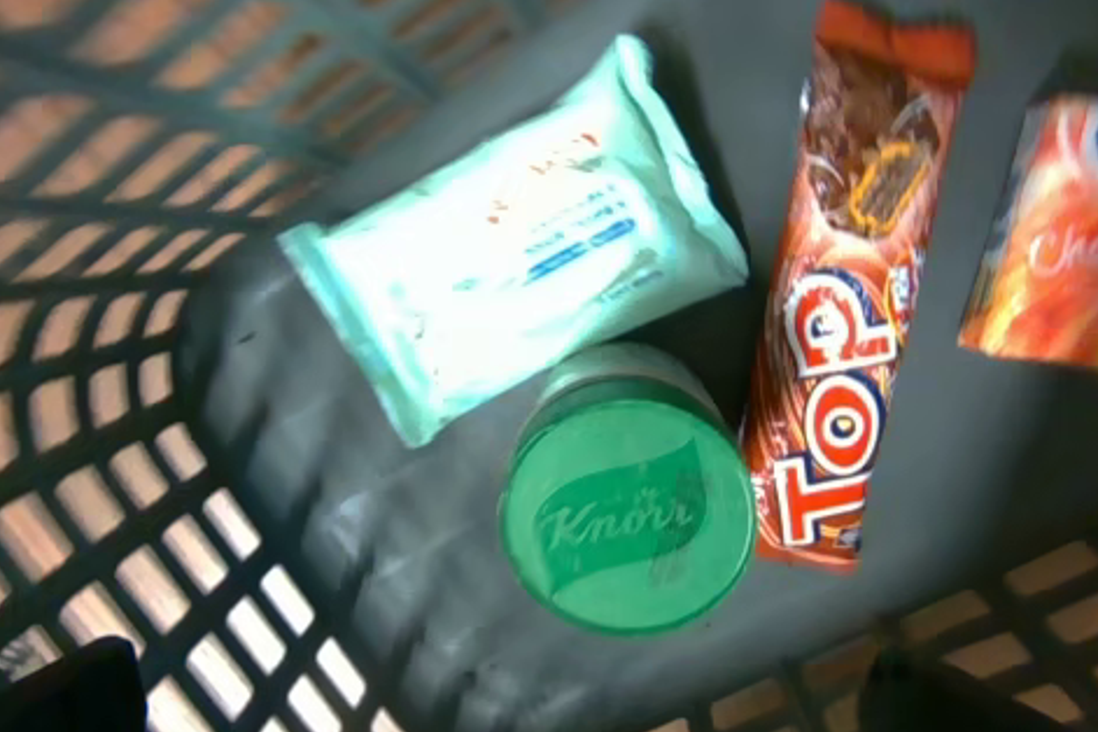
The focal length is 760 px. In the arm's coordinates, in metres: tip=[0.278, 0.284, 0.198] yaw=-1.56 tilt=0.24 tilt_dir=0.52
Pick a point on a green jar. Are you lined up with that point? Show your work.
Green jar: pixel (625, 504)
Where the gripper would land: (537, 452)
Error right in the image ≈ 0.022 m
Error up in the image ≈ -0.012 m
Image right, in the arm's axes = (cos(yaw), sin(yaw)) = (cos(-1.56), sin(-1.56)) = (0.011, -1.000)
Image up, in the arm's axes = (-sin(yaw), cos(yaw)) = (1.000, 0.011)
Move = error right * image right + error up * image up = 0.022 * (0.011, -1.000) + (-0.012) * (1.000, 0.011) = (-0.012, -0.022) m
New position = tip + move = (0.278, 0.284) + (-0.012, -0.022) = (0.266, 0.262) m
Length of the move = sqrt((-0.012)^2 + (-0.022)^2) = 0.025 m
Lined up (within 0.02 m)? 0.025 >= 0.02, so no
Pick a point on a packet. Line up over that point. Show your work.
Packet: pixel (560, 238)
Where the gripper would land: (537, 452)
Error right in the image ≈ 0.002 m
Error up in the image ≈ 0.051 m
Image right, in the arm's axes = (cos(yaw), sin(yaw)) = (cos(-1.56), sin(-1.56)) = (0.011, -1.000)
Image up, in the arm's axes = (-sin(yaw), cos(yaw)) = (1.000, 0.011)
Move = error right * image right + error up * image up = 0.002 * (0.011, -1.000) + 0.051 * (1.000, 0.011) = (0.051, -0.001) m
New position = tip + move = (0.278, 0.284) + (0.051, -0.001) = (0.329, 0.283) m
Length of the move = sqrt(0.051^2 + (-0.001)^2) = 0.051 m
Lined up before moving (within 0.02 m)? 0.051 >= 0.02, so no
